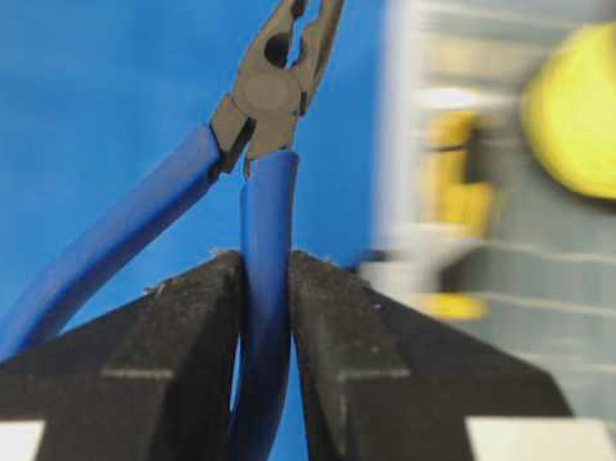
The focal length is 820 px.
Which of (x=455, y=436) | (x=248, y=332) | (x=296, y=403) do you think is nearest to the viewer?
(x=455, y=436)

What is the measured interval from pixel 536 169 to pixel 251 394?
0.877ft

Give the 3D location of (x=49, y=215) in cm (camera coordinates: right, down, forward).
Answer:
(-10.9, -0.6, 34.3)

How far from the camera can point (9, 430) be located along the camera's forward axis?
0.076 meters

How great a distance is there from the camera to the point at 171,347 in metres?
0.096

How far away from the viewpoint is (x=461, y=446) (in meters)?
0.079

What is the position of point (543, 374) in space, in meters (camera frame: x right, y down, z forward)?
(0.026, 0.016, 0.092)

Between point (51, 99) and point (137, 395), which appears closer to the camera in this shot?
point (137, 395)

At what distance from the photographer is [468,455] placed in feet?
0.256

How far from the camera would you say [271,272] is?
0.446ft

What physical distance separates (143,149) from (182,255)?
0.164 feet

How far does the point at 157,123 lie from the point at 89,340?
0.269 metres

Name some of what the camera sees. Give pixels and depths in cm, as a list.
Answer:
- nipper [276, 89]: 14.8 cm

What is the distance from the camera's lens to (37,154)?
35.0 cm

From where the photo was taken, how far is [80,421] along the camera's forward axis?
7.8 centimetres

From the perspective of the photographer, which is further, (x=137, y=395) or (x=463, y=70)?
(x=463, y=70)

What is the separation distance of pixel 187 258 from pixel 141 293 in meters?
0.025

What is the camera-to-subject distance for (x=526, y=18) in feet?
1.257
